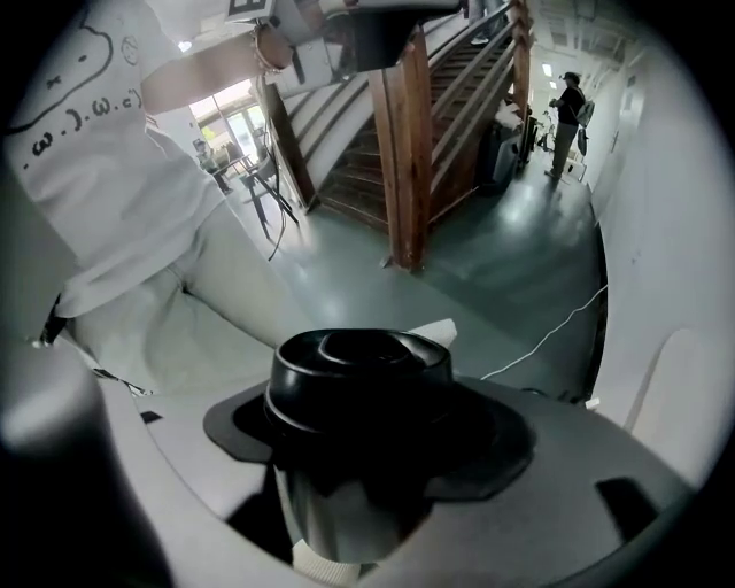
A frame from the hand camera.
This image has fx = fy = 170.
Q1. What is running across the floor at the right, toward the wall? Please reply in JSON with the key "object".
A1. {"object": "white cable"}

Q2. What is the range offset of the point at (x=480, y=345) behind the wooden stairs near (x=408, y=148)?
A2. About 0.8 feet.

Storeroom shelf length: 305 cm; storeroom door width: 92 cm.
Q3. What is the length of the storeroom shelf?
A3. 305 cm

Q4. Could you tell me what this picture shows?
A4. A fisheye view of an indoor space with a grey floor, a wooden staircase, a person in a light printed top close by on the left, and a black round object in the foreground.

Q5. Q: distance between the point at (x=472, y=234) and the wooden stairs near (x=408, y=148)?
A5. About 3.2 feet.

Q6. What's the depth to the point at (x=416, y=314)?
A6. About 3.2 feet.

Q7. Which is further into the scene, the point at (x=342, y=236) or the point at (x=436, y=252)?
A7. The point at (x=342, y=236).

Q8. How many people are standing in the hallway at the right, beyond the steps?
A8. Just one

